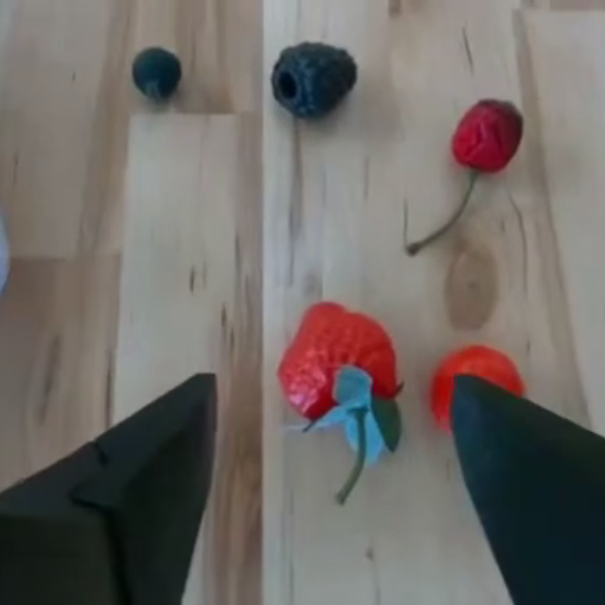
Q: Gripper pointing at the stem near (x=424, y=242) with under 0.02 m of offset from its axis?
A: no
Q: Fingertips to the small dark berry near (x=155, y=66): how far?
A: 0.127 m
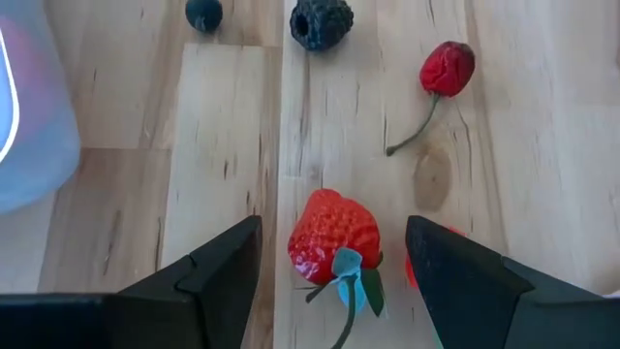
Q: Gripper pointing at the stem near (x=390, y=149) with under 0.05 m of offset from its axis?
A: yes
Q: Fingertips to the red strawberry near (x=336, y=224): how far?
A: 0.008 m
